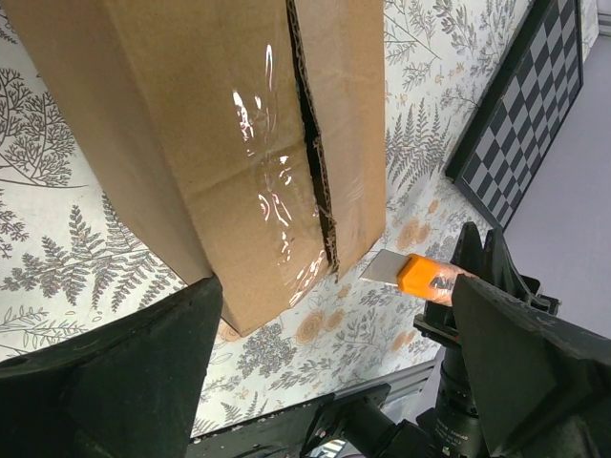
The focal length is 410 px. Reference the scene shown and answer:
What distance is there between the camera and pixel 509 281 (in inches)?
11.55

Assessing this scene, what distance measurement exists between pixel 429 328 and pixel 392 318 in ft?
0.90

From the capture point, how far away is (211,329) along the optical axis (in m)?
0.14

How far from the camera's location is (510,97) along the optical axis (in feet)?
1.64

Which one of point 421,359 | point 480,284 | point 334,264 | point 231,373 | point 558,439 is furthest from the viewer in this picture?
point 421,359

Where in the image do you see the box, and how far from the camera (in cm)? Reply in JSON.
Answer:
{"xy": [222, 143], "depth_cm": 12.5}

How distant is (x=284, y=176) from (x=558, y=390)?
4.12 inches

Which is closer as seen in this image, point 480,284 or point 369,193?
point 480,284

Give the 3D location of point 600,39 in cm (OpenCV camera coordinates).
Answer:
(56.1, -36.2, 73.0)

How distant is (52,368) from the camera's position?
0.07m

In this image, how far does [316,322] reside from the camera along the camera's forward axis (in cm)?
44.4

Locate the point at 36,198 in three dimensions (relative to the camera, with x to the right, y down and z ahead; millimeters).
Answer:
(-131, -15, 212)

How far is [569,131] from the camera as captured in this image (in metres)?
0.75

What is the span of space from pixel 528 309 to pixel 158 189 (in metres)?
0.12

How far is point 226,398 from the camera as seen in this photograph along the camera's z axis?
388mm

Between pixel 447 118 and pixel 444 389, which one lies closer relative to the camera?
pixel 444 389

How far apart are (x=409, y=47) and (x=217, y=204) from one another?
29.7 cm

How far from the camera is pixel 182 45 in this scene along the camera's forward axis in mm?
106
